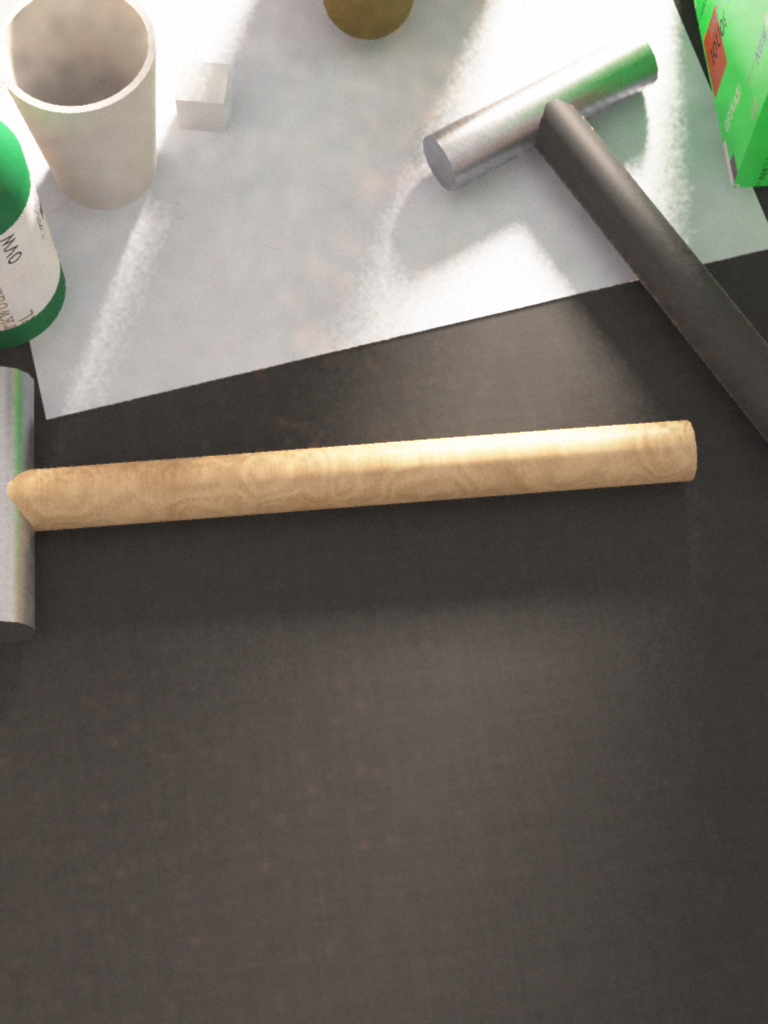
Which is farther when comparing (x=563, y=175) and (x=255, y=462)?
(x=563, y=175)

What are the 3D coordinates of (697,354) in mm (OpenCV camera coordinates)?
(135, -68, 691)

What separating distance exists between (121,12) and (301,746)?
310mm

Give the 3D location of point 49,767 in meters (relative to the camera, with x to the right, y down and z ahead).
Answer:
(-0.129, 0.099, 0.618)

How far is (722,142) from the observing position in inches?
28.81

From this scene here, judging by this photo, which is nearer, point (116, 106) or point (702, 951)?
point (702, 951)

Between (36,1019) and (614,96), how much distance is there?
459 mm

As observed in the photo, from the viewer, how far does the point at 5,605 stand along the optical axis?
2.021 feet

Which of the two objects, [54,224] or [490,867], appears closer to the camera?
[490,867]

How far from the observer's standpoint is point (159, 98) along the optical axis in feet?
2.42

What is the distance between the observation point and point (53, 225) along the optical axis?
710mm

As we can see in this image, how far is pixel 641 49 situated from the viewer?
71.9cm

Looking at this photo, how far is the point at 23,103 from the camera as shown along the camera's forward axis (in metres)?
0.64

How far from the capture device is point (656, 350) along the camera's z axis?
691mm

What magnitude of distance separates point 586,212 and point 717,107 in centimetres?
8.8

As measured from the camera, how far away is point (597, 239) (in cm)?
71.1

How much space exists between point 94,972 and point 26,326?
267mm
